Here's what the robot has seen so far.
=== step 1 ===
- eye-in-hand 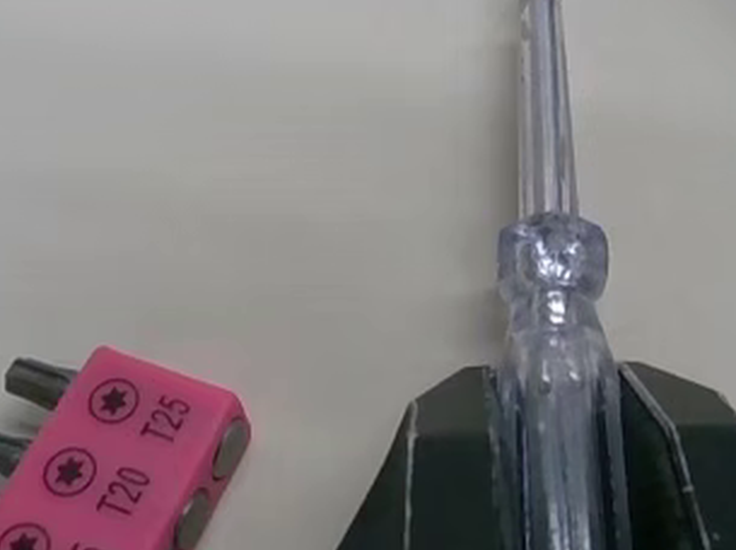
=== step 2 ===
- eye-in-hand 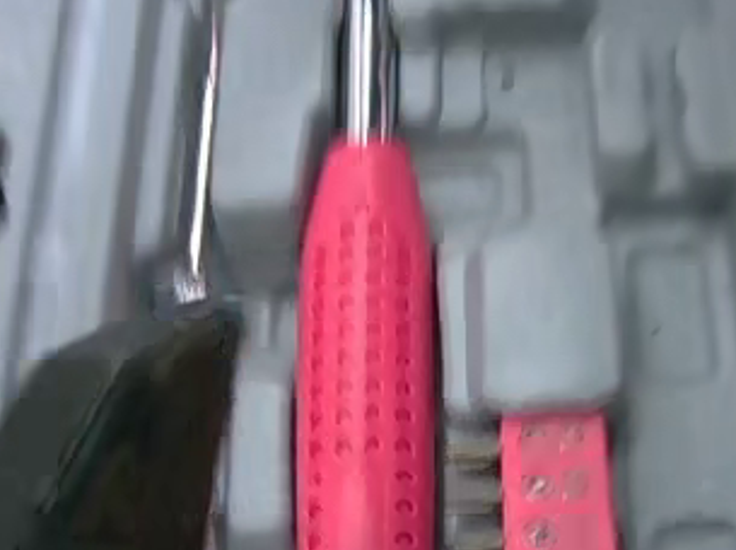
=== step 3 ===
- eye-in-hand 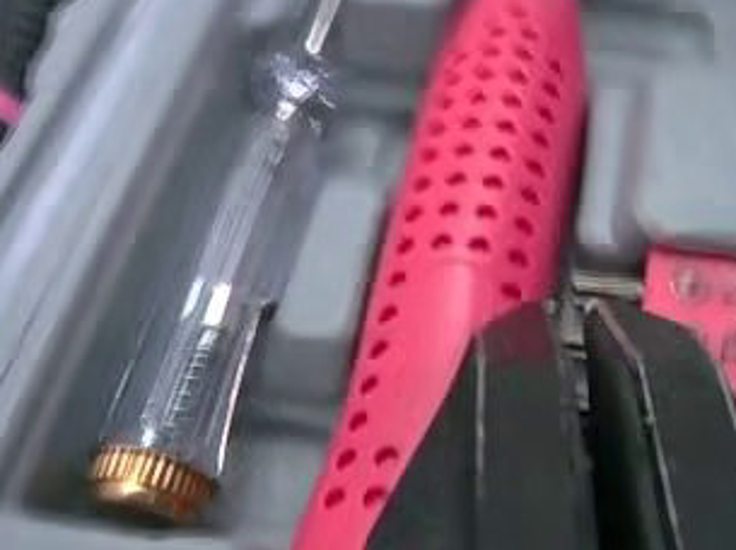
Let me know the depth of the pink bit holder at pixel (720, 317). 103 millimeters
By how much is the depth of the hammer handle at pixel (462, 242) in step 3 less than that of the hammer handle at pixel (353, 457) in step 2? 32 millimeters
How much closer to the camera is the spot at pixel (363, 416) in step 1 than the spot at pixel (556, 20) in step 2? 83 millimeters
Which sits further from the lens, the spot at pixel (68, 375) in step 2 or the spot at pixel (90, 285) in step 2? the spot at pixel (90, 285) in step 2
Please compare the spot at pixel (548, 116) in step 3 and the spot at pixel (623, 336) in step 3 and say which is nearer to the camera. the spot at pixel (623, 336) in step 3
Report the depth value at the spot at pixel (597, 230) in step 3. 114 millimeters
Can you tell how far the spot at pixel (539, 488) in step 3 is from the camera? 64 millimeters
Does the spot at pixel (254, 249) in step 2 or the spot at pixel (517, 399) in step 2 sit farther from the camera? the spot at pixel (254, 249) in step 2
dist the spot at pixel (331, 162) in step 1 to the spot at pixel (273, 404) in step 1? 33 millimeters
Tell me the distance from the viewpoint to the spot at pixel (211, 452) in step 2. 90 millimeters
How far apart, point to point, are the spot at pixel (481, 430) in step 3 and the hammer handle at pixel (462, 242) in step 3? 38 millimeters
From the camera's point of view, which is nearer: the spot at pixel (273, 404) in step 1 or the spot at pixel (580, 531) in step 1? the spot at pixel (580, 531) in step 1
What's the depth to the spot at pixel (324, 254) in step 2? 160 millimeters
